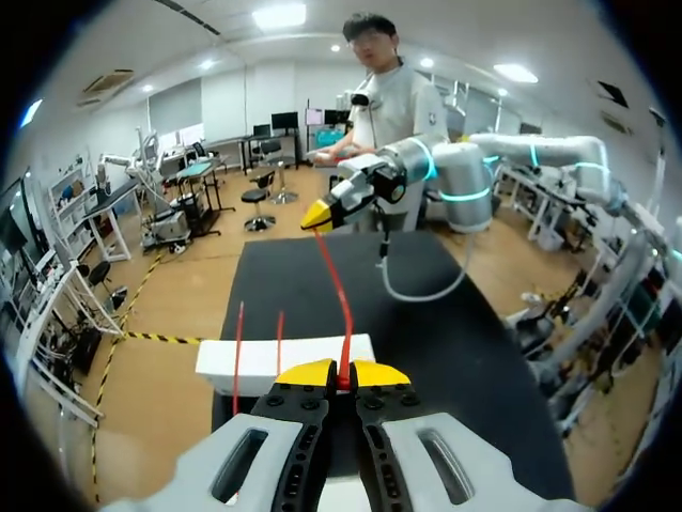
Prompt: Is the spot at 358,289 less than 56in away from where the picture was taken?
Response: yes

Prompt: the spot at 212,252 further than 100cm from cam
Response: yes

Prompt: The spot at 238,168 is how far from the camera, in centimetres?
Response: approx. 416.1cm

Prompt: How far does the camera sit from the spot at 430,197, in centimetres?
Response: approx. 231.3cm

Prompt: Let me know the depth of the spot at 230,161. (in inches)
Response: approx. 159.1in

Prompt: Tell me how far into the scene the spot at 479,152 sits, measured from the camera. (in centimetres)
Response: approx. 34.2cm

